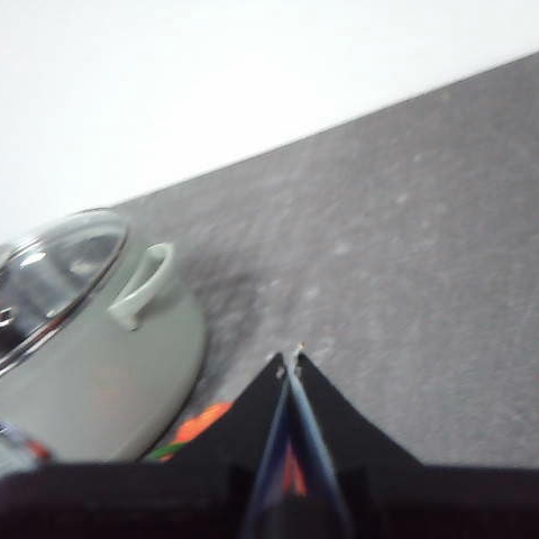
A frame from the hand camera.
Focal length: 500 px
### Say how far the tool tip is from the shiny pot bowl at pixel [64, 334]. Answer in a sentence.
From the end effector fingertips to the shiny pot bowl at pixel [64, 334] it is 24.3 centimeters.

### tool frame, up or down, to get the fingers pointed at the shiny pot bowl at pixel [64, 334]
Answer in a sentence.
In the gripper's own frame, pointing straight at the shiny pot bowl at pixel [64, 334] requires the gripper to move down.

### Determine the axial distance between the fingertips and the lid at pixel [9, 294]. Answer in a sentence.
The gripper's remaining advance to be level with the lid at pixel [9, 294] is 25.9 centimeters.

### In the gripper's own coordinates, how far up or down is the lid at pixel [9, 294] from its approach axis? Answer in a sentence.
The gripper's vertical error to the lid at pixel [9, 294], expressed in its own frame, is 9.6 centimeters down.

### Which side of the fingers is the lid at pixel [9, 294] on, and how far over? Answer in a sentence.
The arm's lateral step to align the jaws with the lid at pixel [9, 294] is 22.5 centimeters to the left.

